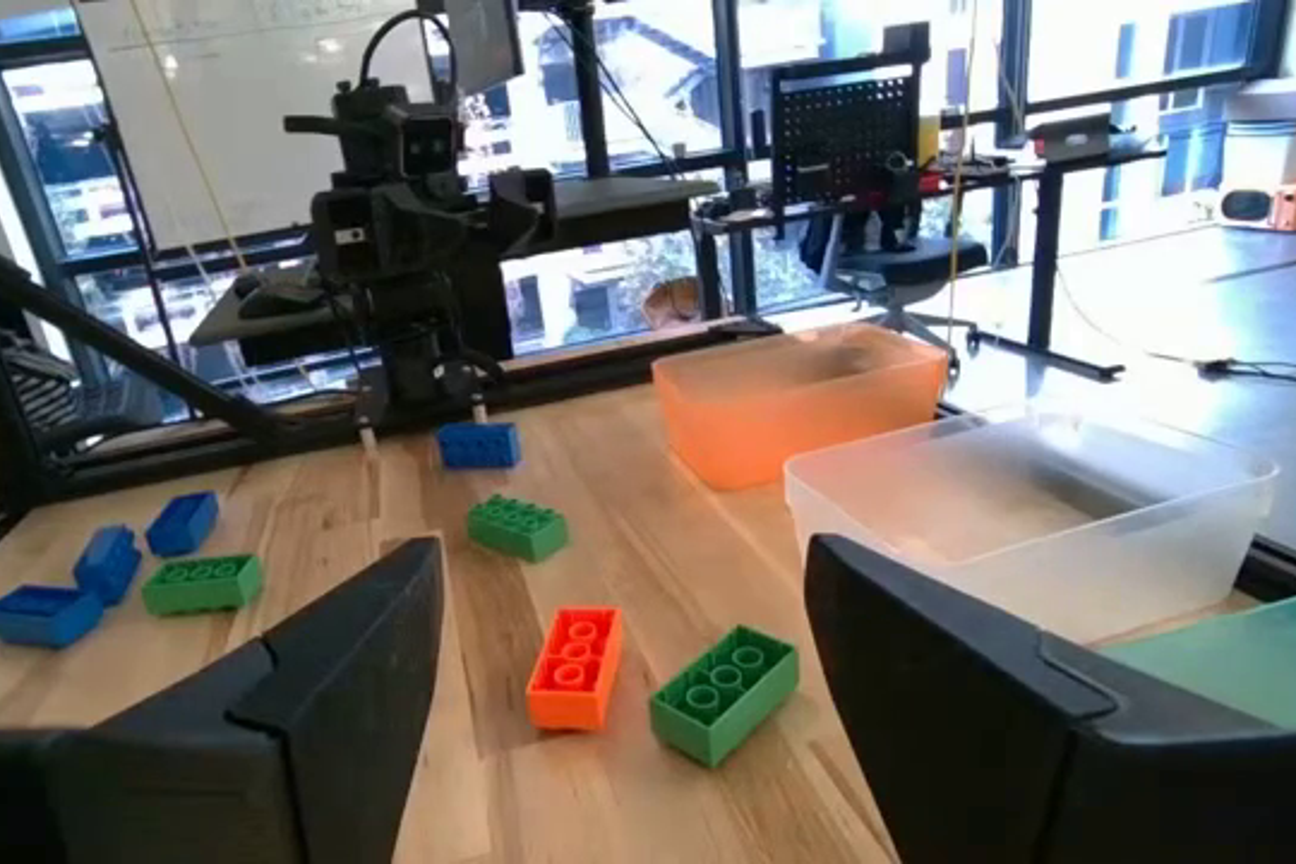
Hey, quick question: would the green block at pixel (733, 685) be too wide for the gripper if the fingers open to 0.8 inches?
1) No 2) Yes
2
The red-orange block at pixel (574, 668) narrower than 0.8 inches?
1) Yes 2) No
2
